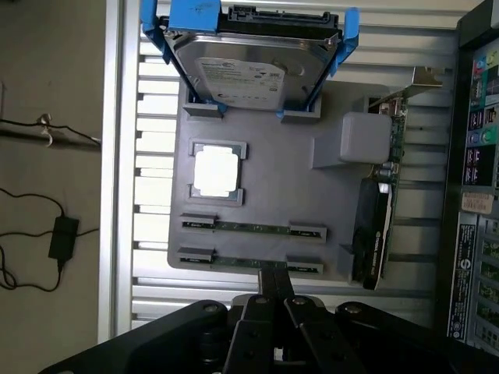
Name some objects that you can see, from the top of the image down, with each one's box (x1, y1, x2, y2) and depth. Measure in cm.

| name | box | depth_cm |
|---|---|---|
| silver hard drive | [143, 3, 358, 112] | 18.8 |
| gray plastic tray | [168, 82, 388, 280] | 31.7 |
| black graphics card | [352, 178, 392, 289] | 24.7 |
| black power adapter | [48, 216, 80, 271] | 119.0 |

